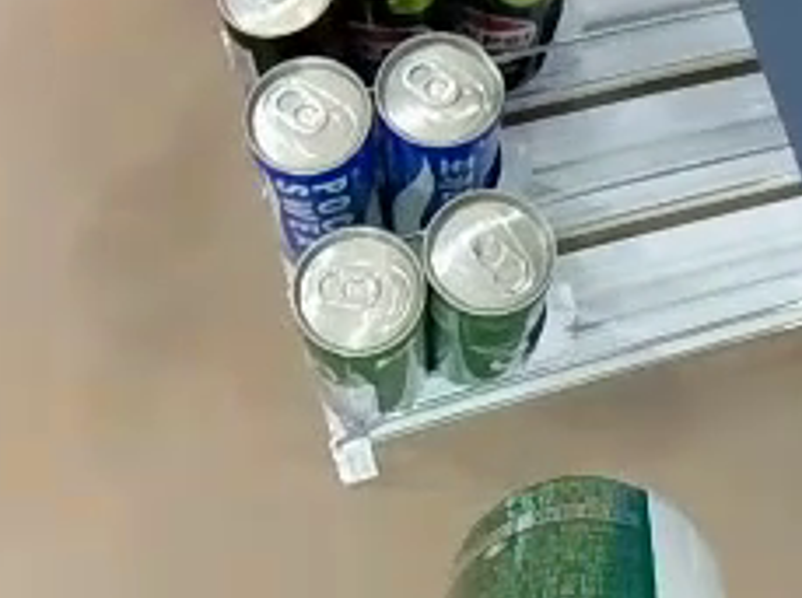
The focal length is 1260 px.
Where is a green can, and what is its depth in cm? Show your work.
Location: (485, 250)
Edge pixels: (429, 288), (548, 288)
Apparent span = 548 - 429 = 119 px
Physical span ~ 4.6 cm
Depth = focal length * physical span / apparent span = 1260 * 4.6 / 119 = 48.7 cm
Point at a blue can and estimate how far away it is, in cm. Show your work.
Location: (316, 145)
Edge pixels: (261, 169), (373, 128)
Apparent span = sqrt((373 - 261)**2 + (169 - 128)**2) = 119 px
Physical span ~ 4.7 cm
Depth = focal length * physical span / apparent span = 1260 * 4.7 / 119 = 49.8 cm
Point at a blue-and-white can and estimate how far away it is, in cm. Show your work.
Location: (439, 92)
Edge pixels: (386, 132), (499, 132)
Apparent span = 499 - 386 = 113 px
Physical span ~ 4.5 cm
Depth = focal length * physical span / apparent span = 1260 * 4.5 / 113 = 50.2 cm
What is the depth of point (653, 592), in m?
0.172
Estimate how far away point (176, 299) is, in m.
0.611
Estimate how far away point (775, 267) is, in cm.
63.4
